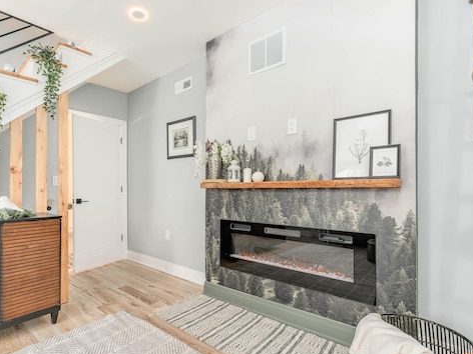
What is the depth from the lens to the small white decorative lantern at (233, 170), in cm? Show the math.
Edges: (233, 159), (233, 182)
True size across the line of sight ≈ 22.1 cm
Size in pixels = 182 - 159 = 23 px
Focal length ≈ 270 px
Depth = focal length · true size / size in pixels = 270 · 22.1 / 23 = 259.4 cm
